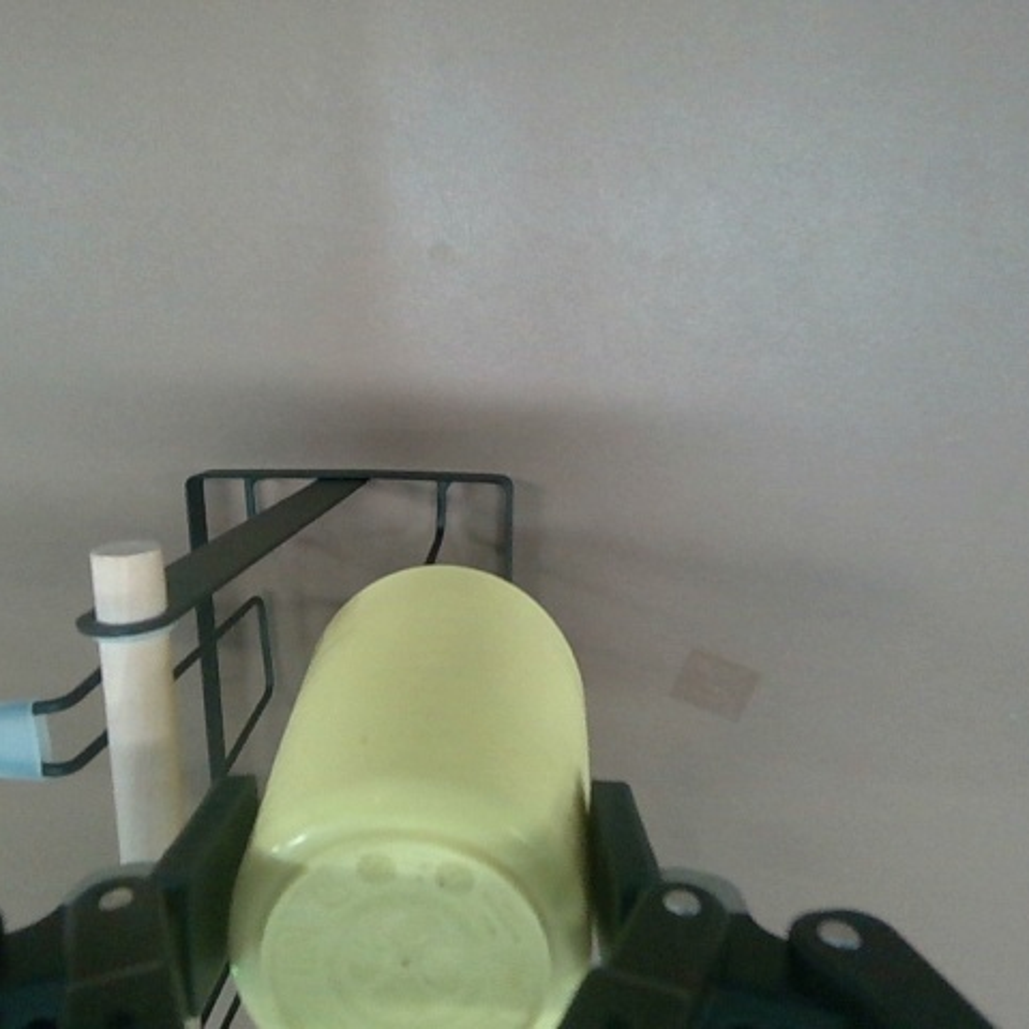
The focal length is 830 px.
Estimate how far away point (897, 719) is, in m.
0.329
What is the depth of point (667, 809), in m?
0.349
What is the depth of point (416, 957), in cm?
12.2
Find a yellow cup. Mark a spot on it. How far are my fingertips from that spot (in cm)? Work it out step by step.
Where the fingertips would meet: pixel (428, 819), depth ≈ 16.4 cm
Yellow cup: pixel (414, 880), depth ≈ 11.9 cm
Forward = object depth − fingertip depth = 11.9 − 16.4 = -4.5 cm
Right of the fingertips ≈ 0.1 cm
Down from the fingertips ≈ -0.8 cm
Total distance = √(forward² + right² + down²) = √((-4.5)² + 0.1² + (-0.8)²) = 4.6 cm
